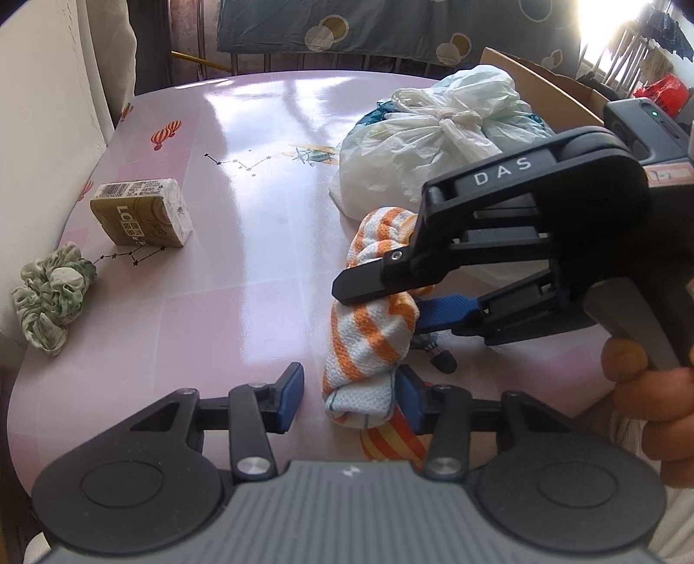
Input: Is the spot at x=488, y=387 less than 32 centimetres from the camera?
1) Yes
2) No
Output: 1)
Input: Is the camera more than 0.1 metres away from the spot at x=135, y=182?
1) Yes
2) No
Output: 1)
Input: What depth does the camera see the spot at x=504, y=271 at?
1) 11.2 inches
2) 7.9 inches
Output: 2)
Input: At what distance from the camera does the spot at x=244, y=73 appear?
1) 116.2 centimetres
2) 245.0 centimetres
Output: 1)
